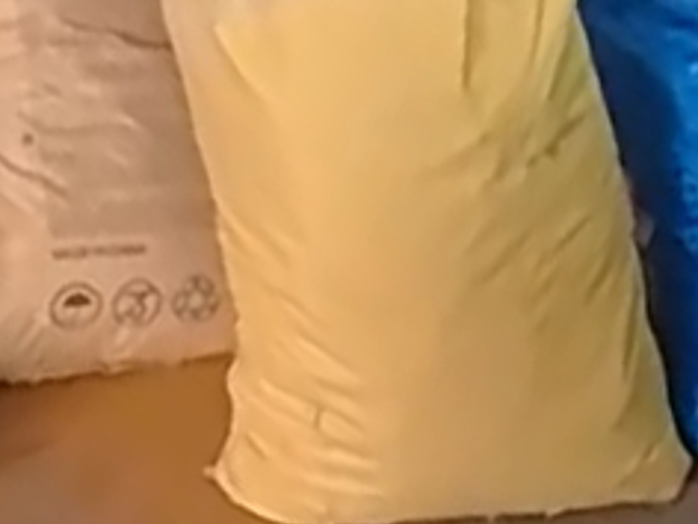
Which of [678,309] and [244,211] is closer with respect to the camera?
[244,211]

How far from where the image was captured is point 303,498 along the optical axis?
159.7 centimetres

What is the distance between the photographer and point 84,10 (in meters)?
1.781

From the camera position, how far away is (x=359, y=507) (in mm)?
1548

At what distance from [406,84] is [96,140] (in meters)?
0.469

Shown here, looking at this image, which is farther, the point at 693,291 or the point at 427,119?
the point at 693,291

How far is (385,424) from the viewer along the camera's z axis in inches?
57.54

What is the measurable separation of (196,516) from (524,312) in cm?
39.7

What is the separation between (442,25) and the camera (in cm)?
138.3

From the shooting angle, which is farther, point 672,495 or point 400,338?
point 672,495

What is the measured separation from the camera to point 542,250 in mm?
1477

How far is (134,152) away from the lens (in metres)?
1.753

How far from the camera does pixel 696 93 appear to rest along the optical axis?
1613 millimetres

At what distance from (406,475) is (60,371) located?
43.8 cm

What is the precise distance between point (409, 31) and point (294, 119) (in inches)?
4.53

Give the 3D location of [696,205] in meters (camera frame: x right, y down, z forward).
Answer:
(0.324, -0.053, 1.619)

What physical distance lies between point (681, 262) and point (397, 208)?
14.39 inches

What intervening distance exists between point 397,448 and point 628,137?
404 mm

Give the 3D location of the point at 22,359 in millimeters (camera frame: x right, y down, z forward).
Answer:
(-313, 94, 1746)

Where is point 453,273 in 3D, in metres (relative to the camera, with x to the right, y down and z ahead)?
(0.086, 0.010, 1.444)

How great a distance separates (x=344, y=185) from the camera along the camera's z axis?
4.543 feet
